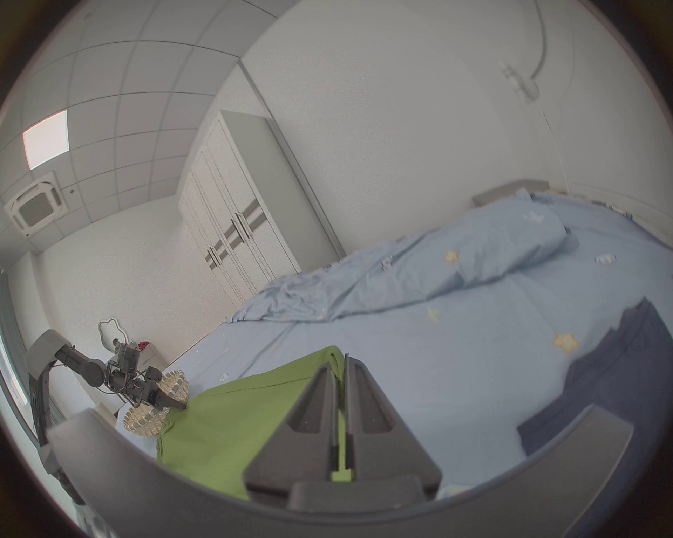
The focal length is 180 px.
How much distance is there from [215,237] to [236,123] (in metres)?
1.15

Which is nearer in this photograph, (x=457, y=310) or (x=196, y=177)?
(x=457, y=310)

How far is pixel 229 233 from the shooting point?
5.086ft

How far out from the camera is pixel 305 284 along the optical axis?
78.3 centimetres

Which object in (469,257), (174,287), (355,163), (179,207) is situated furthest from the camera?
(174,287)

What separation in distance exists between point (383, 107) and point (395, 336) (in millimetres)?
1458

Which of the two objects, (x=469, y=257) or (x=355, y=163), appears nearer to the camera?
(x=469, y=257)

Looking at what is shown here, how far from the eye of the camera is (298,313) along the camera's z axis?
613mm

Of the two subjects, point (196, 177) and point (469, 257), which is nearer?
point (469, 257)

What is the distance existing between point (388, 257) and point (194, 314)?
3498mm

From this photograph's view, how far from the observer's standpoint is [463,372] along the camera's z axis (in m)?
0.18

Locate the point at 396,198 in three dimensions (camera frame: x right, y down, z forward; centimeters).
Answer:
(45.7, -52.2, 126.0)

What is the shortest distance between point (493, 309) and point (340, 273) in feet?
1.58

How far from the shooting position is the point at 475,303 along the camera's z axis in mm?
274

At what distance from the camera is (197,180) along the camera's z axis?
57.34 inches

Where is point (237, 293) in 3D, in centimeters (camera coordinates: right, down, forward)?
(-115.4, 29.0, 198.8)

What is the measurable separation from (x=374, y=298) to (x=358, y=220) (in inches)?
45.75

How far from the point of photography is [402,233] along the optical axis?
134.3 centimetres

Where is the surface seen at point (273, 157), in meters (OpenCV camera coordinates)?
(-0.530, -0.967, 1.374)

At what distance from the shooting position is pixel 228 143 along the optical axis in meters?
1.10

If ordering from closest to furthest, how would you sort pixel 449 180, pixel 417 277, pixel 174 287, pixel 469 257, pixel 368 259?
1. pixel 469 257
2. pixel 417 277
3. pixel 368 259
4. pixel 449 180
5. pixel 174 287

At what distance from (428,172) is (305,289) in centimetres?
112.5

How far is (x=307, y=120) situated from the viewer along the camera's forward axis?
1272 mm
